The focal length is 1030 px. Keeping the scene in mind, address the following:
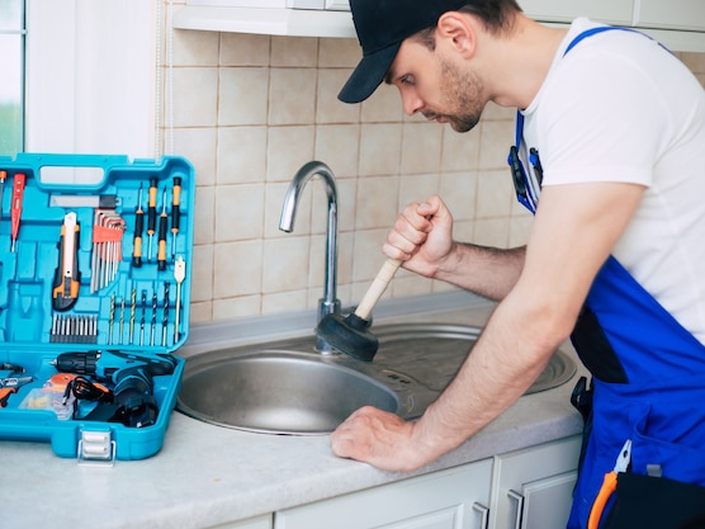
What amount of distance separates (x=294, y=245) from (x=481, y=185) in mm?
522

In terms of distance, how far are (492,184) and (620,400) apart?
973 millimetres

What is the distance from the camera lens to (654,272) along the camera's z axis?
1.45 meters

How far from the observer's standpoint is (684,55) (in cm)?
266

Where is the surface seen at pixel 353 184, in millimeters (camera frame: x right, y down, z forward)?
(1, -172, 2209)

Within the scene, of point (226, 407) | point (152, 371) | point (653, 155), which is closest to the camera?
point (653, 155)

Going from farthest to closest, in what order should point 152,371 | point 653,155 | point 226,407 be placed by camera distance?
point 226,407, point 152,371, point 653,155

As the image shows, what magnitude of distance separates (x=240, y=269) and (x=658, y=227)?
3.10 feet

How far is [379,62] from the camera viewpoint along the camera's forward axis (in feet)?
4.83

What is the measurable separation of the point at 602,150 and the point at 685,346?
0.37 metres

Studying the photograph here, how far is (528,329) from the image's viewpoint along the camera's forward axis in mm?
1361

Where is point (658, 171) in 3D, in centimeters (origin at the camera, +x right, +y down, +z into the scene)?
(41, -12, 137)

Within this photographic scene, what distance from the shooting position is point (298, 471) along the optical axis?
4.90 ft

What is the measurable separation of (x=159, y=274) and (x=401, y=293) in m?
0.70

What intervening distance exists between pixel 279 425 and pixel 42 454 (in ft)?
2.10

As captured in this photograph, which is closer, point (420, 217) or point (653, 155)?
point (653, 155)

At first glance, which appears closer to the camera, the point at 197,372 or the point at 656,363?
the point at 656,363

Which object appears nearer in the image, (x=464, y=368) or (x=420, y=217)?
(x=464, y=368)

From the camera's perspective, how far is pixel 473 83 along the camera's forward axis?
1.47m

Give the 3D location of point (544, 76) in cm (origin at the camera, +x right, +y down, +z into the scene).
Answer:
(27, -26, 145)

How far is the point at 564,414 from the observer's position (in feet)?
5.82

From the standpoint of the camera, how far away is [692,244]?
143 cm

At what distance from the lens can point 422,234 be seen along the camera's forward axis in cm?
176
